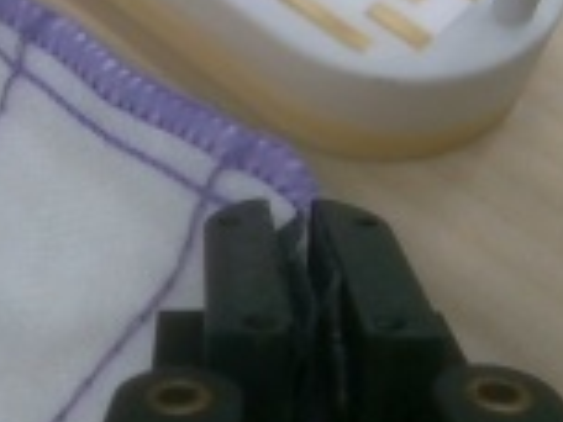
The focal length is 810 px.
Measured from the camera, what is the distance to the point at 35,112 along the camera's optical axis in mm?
158

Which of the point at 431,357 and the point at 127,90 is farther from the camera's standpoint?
the point at 127,90

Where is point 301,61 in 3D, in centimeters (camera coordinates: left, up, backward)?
(-0.3, 2.6, -13.9)

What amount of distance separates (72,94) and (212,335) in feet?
0.327

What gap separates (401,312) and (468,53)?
0.242 ft

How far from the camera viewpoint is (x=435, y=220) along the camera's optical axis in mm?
153

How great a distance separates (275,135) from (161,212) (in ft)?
0.108

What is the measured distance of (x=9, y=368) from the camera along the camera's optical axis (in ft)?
0.439

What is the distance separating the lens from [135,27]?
6.69 inches

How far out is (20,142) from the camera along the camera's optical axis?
0.155 metres

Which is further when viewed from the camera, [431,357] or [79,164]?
[79,164]

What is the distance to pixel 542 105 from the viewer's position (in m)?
0.167

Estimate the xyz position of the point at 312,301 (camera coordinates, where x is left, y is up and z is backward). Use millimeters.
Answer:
(-3, -10, -93)

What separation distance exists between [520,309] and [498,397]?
0.078 m

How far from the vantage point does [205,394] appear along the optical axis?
6.8 centimetres

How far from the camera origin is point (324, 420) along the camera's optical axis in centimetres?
8.5

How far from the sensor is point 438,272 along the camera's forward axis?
0.148 m

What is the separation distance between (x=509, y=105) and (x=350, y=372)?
0.097m

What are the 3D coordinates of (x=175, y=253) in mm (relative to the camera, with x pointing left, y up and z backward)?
(18, -7, -132)

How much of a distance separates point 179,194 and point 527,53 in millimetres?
65
